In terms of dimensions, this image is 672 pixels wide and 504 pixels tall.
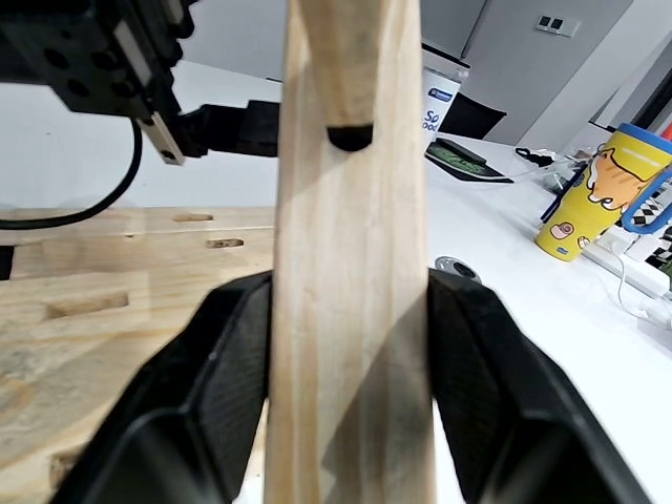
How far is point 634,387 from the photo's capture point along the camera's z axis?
1.028 ft

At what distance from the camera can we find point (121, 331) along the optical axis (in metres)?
0.163

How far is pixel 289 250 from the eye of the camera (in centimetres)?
8.6

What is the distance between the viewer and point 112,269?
19.7 cm

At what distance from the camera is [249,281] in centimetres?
8.0

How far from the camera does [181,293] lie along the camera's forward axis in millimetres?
198

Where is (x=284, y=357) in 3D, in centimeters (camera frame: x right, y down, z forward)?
(-1.5, 2.3, 8.0)

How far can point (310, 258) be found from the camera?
85 mm

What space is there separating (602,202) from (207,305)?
0.586 meters

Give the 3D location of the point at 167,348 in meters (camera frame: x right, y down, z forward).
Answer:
(-0.033, 0.016, 0.061)

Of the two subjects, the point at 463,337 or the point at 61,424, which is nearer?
the point at 463,337

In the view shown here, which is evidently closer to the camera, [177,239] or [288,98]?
[288,98]

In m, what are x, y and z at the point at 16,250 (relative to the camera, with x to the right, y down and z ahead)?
(-0.192, -0.009, 0.186)

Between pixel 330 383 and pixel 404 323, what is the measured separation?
0.078 ft

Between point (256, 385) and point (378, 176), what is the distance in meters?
0.063

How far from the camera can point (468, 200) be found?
2.054 feet

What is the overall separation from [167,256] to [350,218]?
18.1 centimetres

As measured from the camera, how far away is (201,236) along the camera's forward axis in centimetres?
24.8

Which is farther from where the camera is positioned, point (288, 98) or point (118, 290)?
point (118, 290)

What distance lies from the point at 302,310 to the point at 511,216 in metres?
0.666

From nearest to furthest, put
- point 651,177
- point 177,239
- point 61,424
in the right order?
1. point 61,424
2. point 177,239
3. point 651,177

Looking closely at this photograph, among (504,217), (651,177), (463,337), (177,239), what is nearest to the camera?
(463,337)

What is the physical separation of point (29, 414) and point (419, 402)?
0.146 metres
